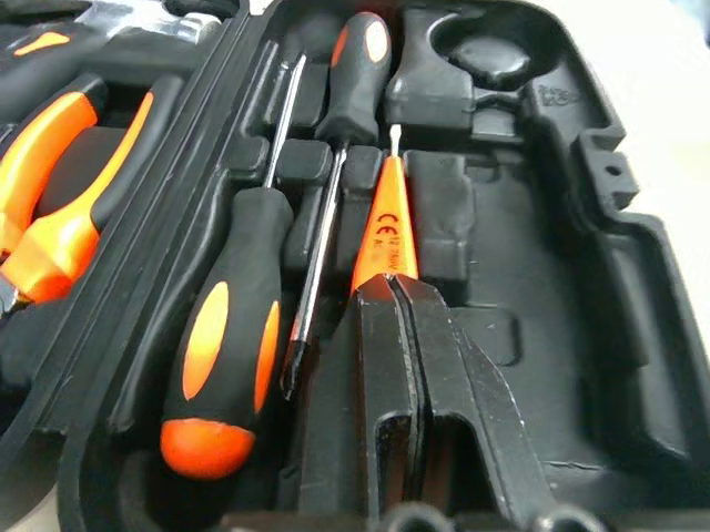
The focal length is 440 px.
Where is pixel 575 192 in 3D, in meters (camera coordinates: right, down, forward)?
(0.072, -0.025, 0.141)

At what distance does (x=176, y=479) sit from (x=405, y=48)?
18.2 cm

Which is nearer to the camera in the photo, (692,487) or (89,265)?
(692,487)

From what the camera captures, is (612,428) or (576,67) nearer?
(612,428)

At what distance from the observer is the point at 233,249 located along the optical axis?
121mm

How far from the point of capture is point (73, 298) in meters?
0.108

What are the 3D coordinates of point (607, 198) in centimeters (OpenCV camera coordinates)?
(7.7, -2.1, 13.1)

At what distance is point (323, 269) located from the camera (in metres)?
0.123

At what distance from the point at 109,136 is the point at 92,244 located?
53mm

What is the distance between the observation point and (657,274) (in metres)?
0.118

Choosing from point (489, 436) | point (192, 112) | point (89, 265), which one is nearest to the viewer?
point (489, 436)

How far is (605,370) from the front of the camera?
116 mm

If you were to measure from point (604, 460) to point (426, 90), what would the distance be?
0.136 m

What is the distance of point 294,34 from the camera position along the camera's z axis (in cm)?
20.1

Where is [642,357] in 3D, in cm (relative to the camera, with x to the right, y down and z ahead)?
(7.3, 2.2, 10.8)

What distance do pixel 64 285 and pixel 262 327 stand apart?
57 millimetres

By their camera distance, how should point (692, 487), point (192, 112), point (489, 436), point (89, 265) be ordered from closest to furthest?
point (489, 436) → point (692, 487) → point (89, 265) → point (192, 112)

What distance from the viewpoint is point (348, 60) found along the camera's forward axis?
17.9 cm

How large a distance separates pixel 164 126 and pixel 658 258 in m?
0.159

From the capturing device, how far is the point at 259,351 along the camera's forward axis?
10.4 centimetres

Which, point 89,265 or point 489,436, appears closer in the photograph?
point 489,436

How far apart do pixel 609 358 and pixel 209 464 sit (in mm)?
103

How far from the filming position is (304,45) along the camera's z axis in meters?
0.195
